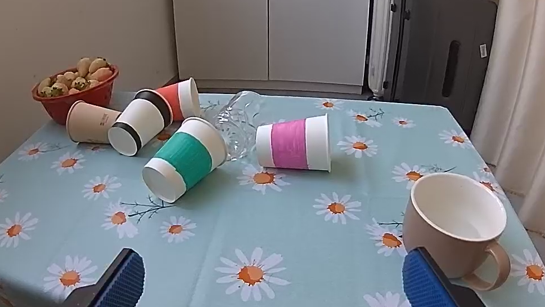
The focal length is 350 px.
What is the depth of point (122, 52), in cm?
129.9
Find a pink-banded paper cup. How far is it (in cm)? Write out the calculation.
Pixel: (298, 145)
Opposite edges: (256, 146), (329, 142)
Size in the image = √((329 − 256)² + (146 − 142)²) = 73 px
Physical size ≈ 9.0 cm
Depth = focal length × physical size / size in the image = 350 × 9.0 / 73 = 43.2 cm
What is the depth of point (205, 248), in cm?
33.8
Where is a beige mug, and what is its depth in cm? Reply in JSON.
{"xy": [451, 217], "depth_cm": 32.1}
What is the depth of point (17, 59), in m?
0.728
